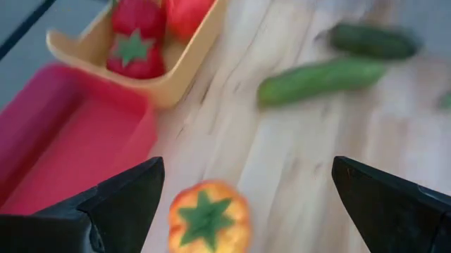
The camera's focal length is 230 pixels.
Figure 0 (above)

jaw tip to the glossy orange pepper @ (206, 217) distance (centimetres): 9.4
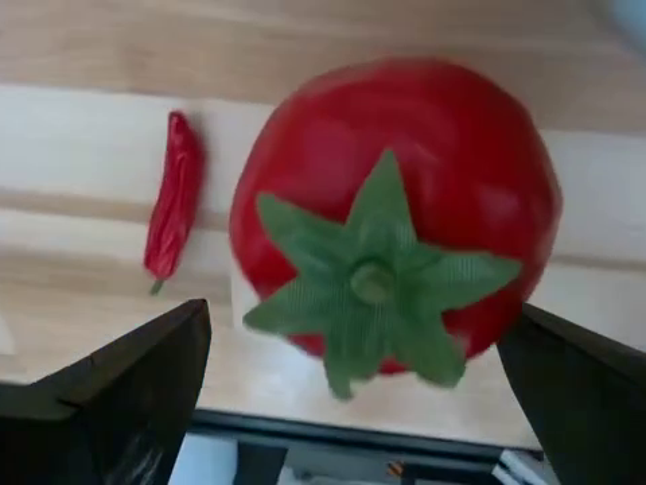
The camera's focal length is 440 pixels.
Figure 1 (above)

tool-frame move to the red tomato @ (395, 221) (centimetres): right: 0.3, then up: 3.4, then back: 2.7
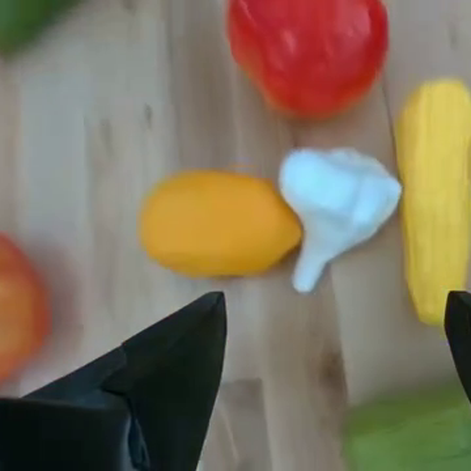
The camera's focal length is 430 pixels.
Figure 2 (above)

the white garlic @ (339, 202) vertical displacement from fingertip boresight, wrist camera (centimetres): up: 0.8
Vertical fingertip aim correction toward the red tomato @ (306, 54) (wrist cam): up
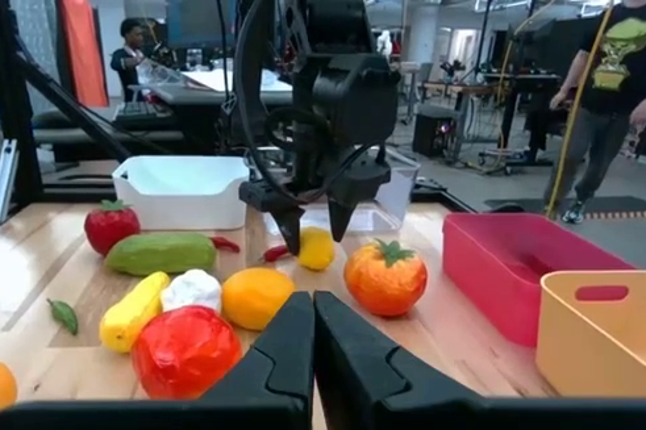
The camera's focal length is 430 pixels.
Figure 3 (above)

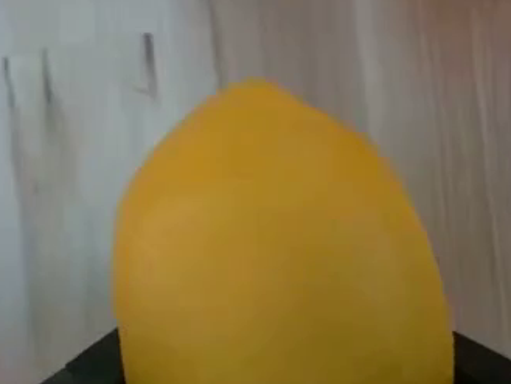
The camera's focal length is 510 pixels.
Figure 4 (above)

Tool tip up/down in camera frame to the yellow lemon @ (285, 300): up
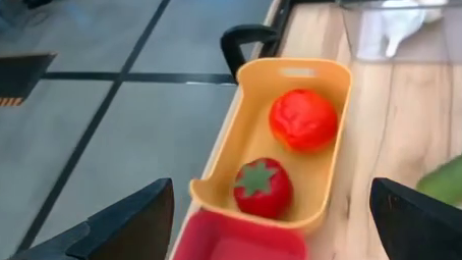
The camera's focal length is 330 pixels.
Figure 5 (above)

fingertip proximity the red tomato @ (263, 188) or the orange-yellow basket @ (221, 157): red tomato
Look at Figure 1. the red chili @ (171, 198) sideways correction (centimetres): left: 5.5
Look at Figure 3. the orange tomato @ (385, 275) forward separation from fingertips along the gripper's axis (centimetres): 26.9
